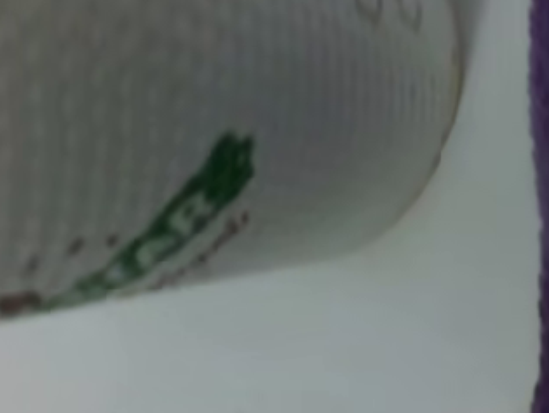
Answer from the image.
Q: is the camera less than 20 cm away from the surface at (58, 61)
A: yes
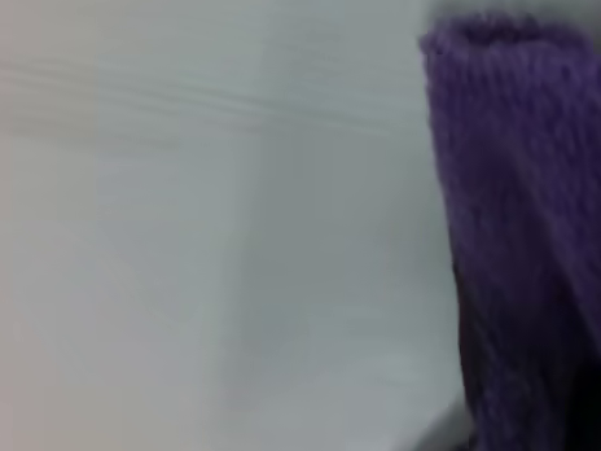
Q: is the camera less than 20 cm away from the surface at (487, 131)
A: yes
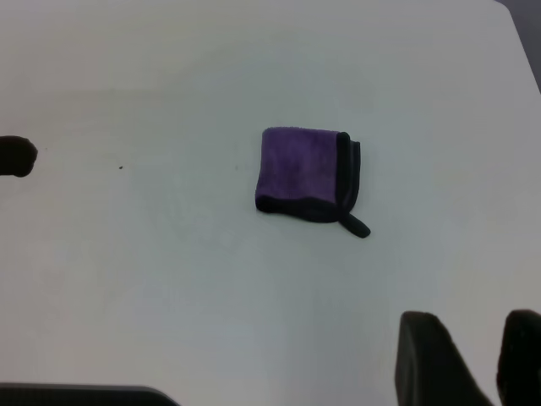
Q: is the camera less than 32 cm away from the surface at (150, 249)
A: no
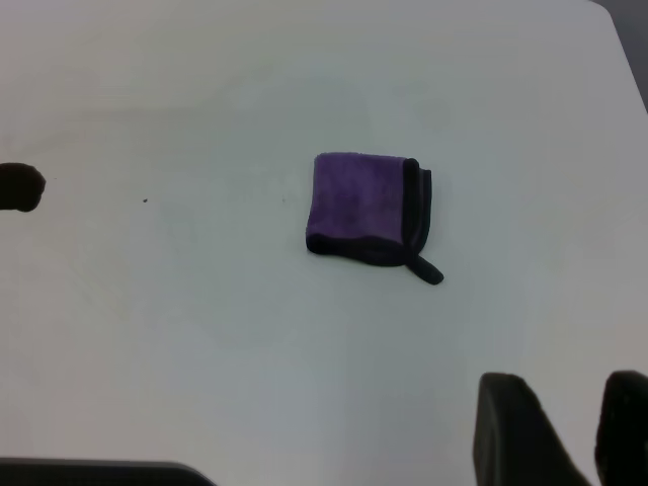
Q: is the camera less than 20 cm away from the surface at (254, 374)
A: no
